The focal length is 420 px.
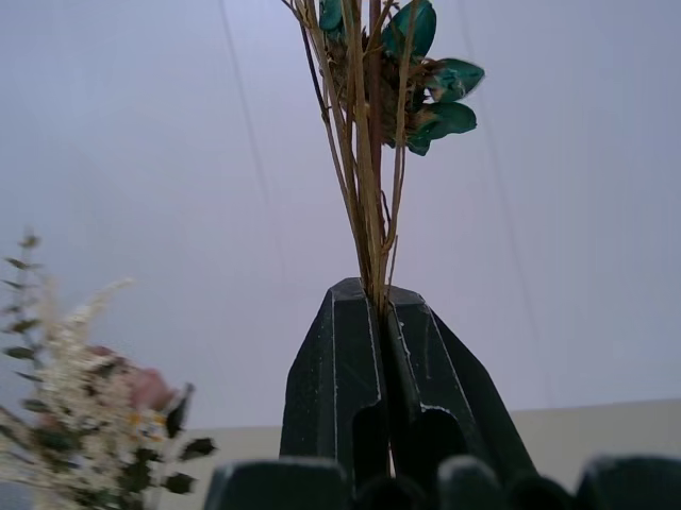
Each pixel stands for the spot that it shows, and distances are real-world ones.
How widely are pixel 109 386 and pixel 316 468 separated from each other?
0.264 meters

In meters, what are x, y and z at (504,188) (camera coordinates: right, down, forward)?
(0.235, -0.089, 0.589)

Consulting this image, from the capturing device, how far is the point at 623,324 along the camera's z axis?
558 millimetres

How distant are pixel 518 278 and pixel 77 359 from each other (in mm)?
545

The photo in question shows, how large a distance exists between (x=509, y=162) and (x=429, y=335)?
0.572 metres

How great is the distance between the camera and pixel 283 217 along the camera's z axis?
0.718 m

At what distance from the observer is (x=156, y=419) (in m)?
0.276

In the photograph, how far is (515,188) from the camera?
0.583 metres

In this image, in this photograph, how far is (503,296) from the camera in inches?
24.16

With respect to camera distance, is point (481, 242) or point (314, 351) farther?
point (481, 242)

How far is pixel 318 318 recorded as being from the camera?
0.079m

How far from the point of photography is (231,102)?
2.327 feet

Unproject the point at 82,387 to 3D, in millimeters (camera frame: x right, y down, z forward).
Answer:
(-154, 82, 255)

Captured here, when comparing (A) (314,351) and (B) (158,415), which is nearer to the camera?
(A) (314,351)

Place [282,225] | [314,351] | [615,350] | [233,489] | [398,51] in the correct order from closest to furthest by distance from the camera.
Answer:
1. [233,489]
2. [314,351]
3. [398,51]
4. [615,350]
5. [282,225]

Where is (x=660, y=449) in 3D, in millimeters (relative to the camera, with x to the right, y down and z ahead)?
(368, 225, 476)

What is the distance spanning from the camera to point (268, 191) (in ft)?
2.355

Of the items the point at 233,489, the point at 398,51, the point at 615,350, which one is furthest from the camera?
the point at 615,350

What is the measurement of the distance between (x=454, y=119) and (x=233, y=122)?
0.672 metres

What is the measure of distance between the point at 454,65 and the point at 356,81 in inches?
1.16

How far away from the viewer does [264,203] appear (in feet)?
2.378
